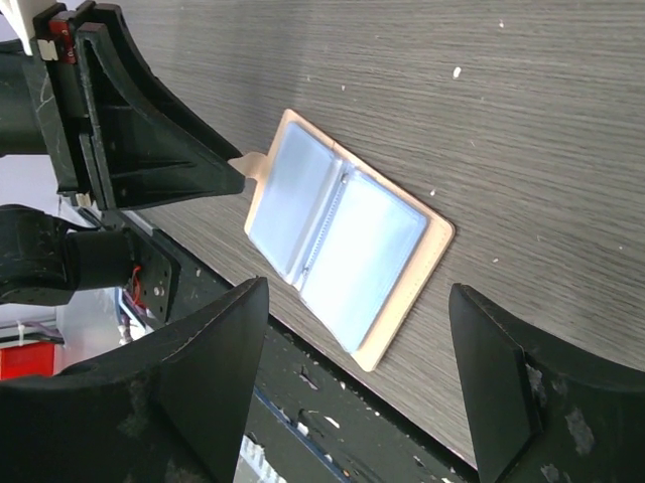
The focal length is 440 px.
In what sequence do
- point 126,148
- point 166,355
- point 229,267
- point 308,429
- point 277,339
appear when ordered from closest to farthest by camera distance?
1. point 166,355
2. point 126,148
3. point 308,429
4. point 277,339
5. point 229,267

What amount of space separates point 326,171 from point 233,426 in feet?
0.607

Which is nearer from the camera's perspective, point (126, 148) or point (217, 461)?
point (217, 461)

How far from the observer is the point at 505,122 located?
7.74 inches

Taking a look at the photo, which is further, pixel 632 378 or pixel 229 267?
pixel 229 267

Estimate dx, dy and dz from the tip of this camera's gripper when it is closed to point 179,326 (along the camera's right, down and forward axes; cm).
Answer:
(-4.4, 0.2, -4.6)

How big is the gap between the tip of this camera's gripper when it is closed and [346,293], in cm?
11.7

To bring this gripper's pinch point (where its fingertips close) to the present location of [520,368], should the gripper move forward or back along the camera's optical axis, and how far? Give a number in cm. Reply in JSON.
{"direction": "back", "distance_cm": 6.9}

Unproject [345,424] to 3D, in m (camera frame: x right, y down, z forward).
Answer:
(0.015, 0.120, 0.284)

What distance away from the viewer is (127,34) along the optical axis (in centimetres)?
26.5

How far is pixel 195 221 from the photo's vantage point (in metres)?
0.420

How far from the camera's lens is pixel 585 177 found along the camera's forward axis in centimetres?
17.3

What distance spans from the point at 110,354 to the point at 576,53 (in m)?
0.198

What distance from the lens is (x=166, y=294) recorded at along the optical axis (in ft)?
1.466

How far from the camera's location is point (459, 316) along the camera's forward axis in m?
0.133

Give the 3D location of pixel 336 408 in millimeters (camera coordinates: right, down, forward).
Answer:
(10, 111, 290)

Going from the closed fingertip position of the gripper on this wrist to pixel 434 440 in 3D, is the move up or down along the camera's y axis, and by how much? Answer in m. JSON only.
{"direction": "down", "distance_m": 0.093}

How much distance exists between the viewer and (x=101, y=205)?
0.264 metres

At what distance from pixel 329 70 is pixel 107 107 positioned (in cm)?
13.0

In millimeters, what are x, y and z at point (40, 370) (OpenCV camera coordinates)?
(-479, 222, 786)

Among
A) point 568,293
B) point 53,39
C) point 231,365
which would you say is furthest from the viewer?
point 53,39

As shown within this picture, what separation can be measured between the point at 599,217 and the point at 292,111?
20.8 cm

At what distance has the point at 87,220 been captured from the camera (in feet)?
2.023

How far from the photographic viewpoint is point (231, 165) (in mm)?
297

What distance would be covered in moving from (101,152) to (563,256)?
0.784 ft

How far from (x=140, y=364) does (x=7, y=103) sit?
0.221 m

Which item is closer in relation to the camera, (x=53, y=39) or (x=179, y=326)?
(x=179, y=326)
